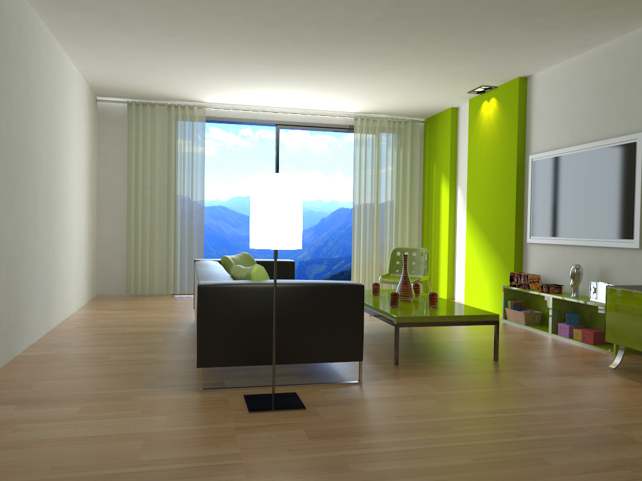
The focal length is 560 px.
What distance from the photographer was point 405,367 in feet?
12.7

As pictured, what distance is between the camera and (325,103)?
7.44 metres

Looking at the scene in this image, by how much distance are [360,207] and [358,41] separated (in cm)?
344

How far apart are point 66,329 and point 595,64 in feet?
17.6

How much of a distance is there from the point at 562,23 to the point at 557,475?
143 inches

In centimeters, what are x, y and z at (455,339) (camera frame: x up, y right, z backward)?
(-87, 118, -488)

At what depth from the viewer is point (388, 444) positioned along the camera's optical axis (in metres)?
2.48

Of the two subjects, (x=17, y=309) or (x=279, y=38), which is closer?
(x=17, y=309)

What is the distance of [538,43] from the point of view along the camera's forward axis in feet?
16.2

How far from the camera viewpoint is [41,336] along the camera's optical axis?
184 inches

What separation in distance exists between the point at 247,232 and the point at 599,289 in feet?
33.7

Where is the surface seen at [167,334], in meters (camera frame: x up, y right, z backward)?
(-0.83, -1.35, -4.88)

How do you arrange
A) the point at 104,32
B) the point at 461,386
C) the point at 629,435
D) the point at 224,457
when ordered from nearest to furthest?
1. the point at 224,457
2. the point at 629,435
3. the point at 461,386
4. the point at 104,32

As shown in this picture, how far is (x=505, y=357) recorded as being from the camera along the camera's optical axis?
166 inches

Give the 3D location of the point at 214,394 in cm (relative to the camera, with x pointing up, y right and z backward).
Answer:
(-88, -61, -317)

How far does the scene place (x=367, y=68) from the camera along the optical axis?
5.81 meters

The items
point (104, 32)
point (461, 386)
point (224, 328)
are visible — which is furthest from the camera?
point (104, 32)

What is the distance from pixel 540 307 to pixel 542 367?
1.91 metres

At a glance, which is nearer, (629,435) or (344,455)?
(344,455)

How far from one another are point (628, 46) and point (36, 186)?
501 centimetres

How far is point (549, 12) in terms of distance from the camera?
13.9ft

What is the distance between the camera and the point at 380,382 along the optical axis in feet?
11.4

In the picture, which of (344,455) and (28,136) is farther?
(28,136)
